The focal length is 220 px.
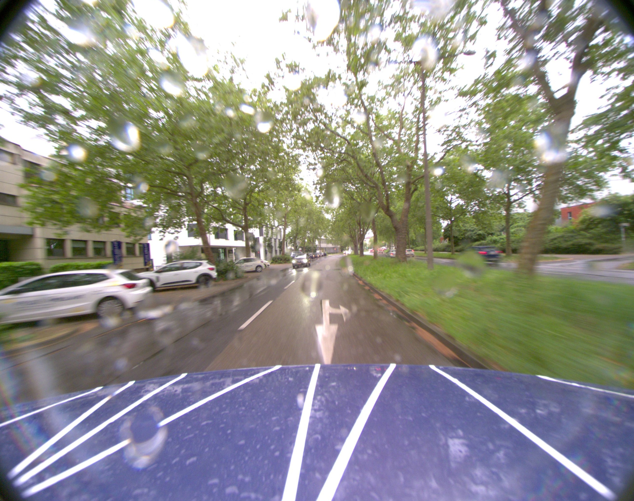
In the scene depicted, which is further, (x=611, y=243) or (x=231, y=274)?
(x=611, y=243)

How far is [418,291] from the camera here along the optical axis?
6.82 m

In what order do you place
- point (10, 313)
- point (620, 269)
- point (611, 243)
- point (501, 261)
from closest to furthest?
1. point (10, 313)
2. point (620, 269)
3. point (501, 261)
4. point (611, 243)

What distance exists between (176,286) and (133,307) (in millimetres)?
4869

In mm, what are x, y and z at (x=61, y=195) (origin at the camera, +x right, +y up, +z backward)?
(-11261, 2538, -9761)

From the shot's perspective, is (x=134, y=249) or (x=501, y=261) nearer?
(x=501, y=261)

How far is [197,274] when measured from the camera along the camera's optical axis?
11.8m

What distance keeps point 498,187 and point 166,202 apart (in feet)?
100.0

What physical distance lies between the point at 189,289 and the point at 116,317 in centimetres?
613

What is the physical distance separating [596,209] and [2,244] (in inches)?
1939

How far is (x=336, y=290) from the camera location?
9.58 meters

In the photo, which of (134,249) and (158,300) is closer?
(158,300)

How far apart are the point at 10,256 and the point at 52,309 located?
1640 centimetres

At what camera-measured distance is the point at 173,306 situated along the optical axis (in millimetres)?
8379

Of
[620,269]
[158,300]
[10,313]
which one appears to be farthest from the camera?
[620,269]

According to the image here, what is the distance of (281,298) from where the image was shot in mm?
8465

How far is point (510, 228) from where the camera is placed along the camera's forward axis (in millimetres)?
22047

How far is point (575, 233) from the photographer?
23.9m

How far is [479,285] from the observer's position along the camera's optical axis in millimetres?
6802

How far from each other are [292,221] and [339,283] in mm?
35421

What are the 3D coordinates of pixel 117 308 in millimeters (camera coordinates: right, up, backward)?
(-5775, -1581, -6409)

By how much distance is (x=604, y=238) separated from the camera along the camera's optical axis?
2057cm

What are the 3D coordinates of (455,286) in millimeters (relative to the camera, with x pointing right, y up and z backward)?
(4303, -1065, -6996)
